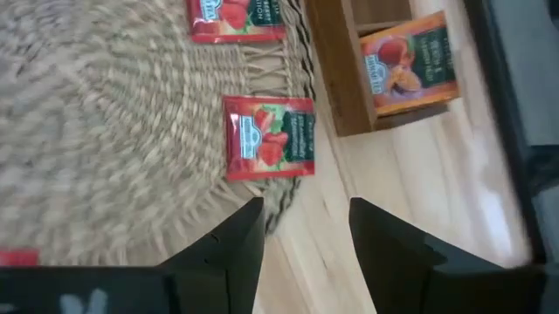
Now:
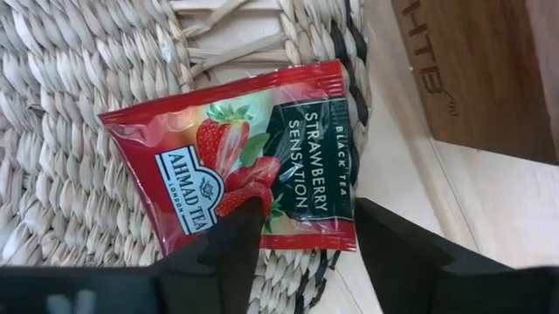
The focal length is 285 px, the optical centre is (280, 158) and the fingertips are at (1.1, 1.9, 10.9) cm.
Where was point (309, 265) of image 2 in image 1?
[288, 186]
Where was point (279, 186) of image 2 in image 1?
[286, 147]
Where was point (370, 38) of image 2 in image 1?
[317, 93]
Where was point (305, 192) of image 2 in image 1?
[296, 148]
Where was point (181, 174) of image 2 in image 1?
[246, 126]
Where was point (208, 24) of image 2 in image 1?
[258, 75]
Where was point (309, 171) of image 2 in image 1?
[296, 139]
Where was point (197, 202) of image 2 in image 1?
[249, 141]
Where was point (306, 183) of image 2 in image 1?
[297, 145]
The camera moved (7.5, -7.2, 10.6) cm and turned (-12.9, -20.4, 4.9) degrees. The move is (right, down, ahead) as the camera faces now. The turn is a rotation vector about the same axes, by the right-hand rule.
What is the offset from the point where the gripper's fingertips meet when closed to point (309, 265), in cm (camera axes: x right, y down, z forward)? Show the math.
Match in image 1: (288, 186)
Lens distortion: small
With the camera's turn undone = (288, 186) rotated by (12.9, 20.4, -4.9) degrees = (396, 115)
Parallax in y = 115 − 265 = -150 px
Pixels from centre = 115 − 158 = -43 px
Depth = (focal length × move down − pixels from centre × move ahead) ÷ parallax = (285 × (-7.2) − (-43) × 10.6) ÷ (-150) = (-2052 − (-455.8)) ÷ (-150) = -1596.2 ÷ (-150) = 10.6 cm
Right of the camera = (x − centre x) × depth ÷ focal length = (309 − 280) × 10.6 ÷ 285 = 1.1 cm
Down from the camera = (y − centre y) × depth ÷ focal length = (265 − 158) × 10.6 ÷ 285 = 4.0 cm
From the fingertips = (right, down, depth) − fingertips = (1.1, 4.0, 10.6) − (1.1, 1.9, 10.9) = (0.0, 2.1, -0.3) cm
Between the fingers? no
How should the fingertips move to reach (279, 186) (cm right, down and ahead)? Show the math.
Match in image 1: (286, 147)
Lens distortion: small
With the camera's turn undone = (286, 147) rotated by (12.9, 20.4, -4.9) degrees = (391, 72)
Parallax in y = 72 − 186 = -114 px
Pixels from centre = 72 − 158 = -86 px
Depth = (focal length × move down − pixels from centre × move ahead) ÷ parallax = (285 × (-7.2) − (-86) × 10.6) ÷ (-114) = (-2052 − (-911.6)) ÷ (-114) = -1140.4 ÷ (-114) = 10.0 cm
Right of the camera = (x − centre x) × depth ÷ focal length = (279 − 280) × 10.0 ÷ 285 = 0.0 cm
Down from the camera = (y − centre y) × depth ÷ focal length = (186 − 158) × 10.0 ÷ 285 = 1.0 cm
From the fingertips = (right, down, depth) − fingertips = (0.0, 1.0, 10.0) − (1.1, 1.9, 10.9) = (-1.1, -0.9, -0.9) cm
Between the fingers? maybe
